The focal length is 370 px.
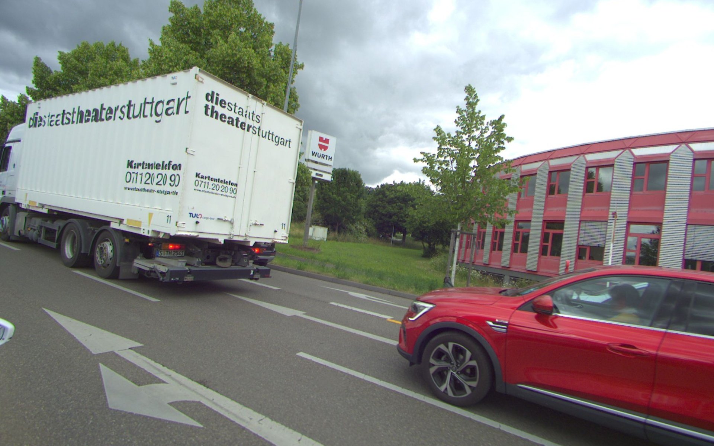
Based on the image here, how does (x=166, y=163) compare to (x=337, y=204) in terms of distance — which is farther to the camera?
(x=337, y=204)

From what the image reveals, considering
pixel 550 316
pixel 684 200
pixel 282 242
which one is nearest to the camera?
pixel 550 316

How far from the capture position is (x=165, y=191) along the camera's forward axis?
6006 mm

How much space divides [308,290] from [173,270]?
3723 millimetres

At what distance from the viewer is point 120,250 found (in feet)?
22.5

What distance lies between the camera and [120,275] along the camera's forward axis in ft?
22.2

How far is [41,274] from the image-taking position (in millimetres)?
6869

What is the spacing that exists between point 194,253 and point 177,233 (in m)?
0.75

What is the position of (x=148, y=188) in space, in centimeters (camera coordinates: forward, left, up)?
(631, 361, 73)

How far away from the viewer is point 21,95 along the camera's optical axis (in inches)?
913

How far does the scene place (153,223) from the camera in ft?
20.1

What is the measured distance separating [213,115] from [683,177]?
1949 centimetres

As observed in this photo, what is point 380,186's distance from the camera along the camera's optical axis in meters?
58.7

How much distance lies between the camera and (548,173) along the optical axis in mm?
21369

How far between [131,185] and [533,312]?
6.74m

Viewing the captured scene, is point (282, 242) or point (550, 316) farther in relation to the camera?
point (282, 242)

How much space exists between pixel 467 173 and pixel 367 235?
44.4 meters

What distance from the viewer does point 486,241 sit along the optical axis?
2588cm

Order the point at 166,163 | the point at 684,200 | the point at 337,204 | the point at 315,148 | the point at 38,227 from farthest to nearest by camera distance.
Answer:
the point at 337,204
the point at 315,148
the point at 684,200
the point at 38,227
the point at 166,163

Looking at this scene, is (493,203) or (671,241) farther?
(671,241)

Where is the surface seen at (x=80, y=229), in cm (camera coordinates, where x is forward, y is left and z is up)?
(760, 576, 7)

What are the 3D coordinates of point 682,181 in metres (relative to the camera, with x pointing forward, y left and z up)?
(16.16, -14.27, 2.16)

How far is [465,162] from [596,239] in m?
12.7
